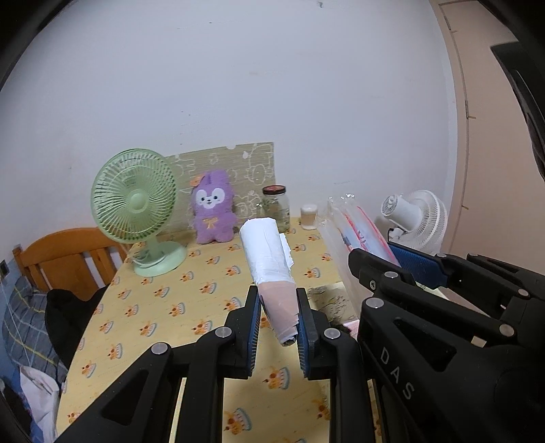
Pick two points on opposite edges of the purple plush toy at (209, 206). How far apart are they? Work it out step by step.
Real size ≈ 12.0 cm
Endpoints: (193, 209), (232, 204)
Size in the image = sqrt((232 - 193)^2 + (209 - 204)^2) = 39 px
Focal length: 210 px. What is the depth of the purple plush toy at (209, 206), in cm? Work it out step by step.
Distance = focal length * real size / size in the image = 210 * 12.0 / 39 = 64.6 cm
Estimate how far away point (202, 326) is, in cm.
34.1
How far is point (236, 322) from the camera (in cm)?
8.7
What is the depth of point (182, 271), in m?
0.50
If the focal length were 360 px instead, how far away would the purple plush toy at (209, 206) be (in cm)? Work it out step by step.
Distance = focal length * real size / size in the image = 360 * 12.0 / 39 = 110.8 cm
